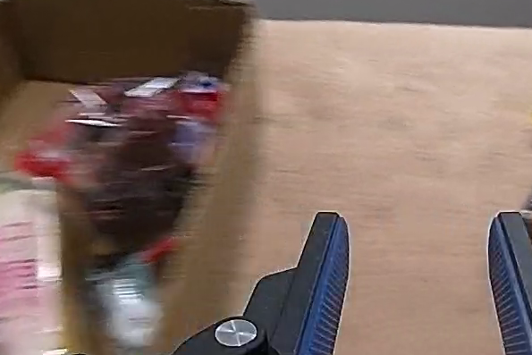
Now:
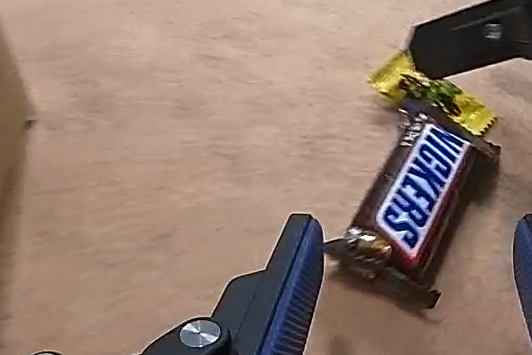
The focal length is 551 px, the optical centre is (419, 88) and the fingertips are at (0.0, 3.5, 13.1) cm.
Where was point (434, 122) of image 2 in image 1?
out of view
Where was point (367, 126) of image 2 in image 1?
[528, 149]
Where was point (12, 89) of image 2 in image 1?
[259, 92]
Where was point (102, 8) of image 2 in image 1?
[320, 43]
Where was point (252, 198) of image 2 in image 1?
[447, 190]
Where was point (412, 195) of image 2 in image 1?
out of view
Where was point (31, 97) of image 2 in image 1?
[262, 101]
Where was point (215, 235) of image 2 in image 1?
[421, 212]
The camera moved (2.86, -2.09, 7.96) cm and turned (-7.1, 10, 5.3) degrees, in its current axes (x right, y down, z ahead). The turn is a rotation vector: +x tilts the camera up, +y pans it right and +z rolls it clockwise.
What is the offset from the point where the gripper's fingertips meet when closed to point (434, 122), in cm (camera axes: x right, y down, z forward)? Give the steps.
In image 1: out of view, so can't triangulate
Depth by eye ≈ 19.5 cm
Right of the camera = (x − centre x) × depth / focal length = (434 − 419) × 19.5 / 551 = 0.5 cm
Down from the camera = (y − centre y) × depth / focal length = (122 − 88) × 19.5 / 551 = 1.2 cm
From the fingertips = (right, down, depth) − fingertips = (0.5, 1.2, 19.5) − (0.0, 3.5, 13.1) = (0.5, -2.3, 6.4) cm
Is that point where the fingertips would close? no
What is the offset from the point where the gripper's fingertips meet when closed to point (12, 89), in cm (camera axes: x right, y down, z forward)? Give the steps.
In image 1: (259, 92)
Lens distortion: too large to triangulate
Depth by eye ≈ 16.5 cm
Right of the camera ≈ -15.3 cm
Down from the camera ≈ 0.1 cm
From the fingertips = (right, down, depth) − fingertips = (-15.3, 0.1, 16.5) − (0.0, 3.5, 13.1) = (-15.3, -3.4, 3.4) cm
Is that point where the fingertips would close? no
